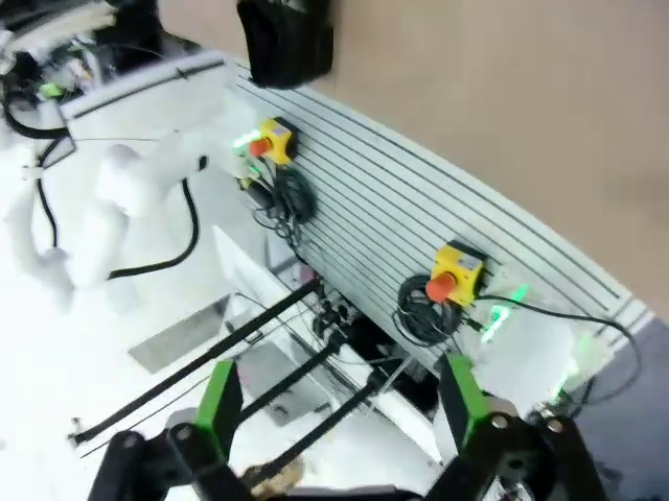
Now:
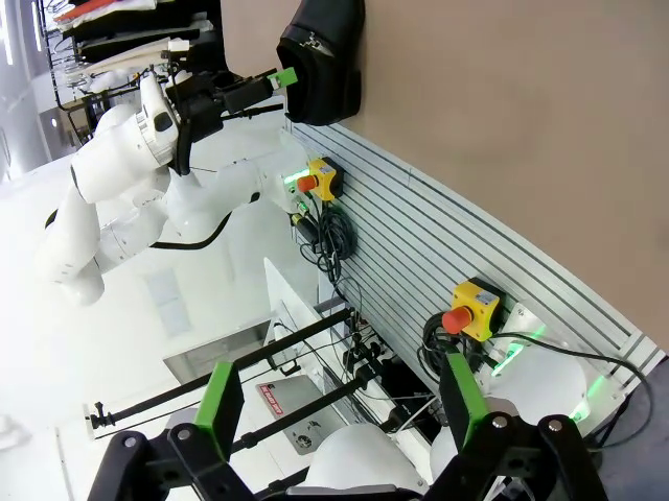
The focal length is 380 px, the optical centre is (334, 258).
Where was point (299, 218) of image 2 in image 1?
[250, 182]
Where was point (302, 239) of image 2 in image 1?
[254, 204]
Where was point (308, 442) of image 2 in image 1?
[286, 412]
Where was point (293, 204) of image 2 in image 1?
[243, 168]
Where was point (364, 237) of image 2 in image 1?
[324, 200]
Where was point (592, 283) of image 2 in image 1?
[600, 260]
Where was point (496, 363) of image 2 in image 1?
[480, 326]
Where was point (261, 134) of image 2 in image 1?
[202, 96]
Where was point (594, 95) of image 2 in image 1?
[618, 74]
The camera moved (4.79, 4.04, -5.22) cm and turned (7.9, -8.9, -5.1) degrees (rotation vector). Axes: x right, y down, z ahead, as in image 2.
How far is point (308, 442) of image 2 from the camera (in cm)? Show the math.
Match in image 1: (286, 412)
Lens distortion: too large to triangulate
Depth ≈ 116.8 cm
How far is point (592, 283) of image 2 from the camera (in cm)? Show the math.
Match in image 1: (600, 260)
Lens distortion: too large to triangulate
Depth ≈ 30.6 cm
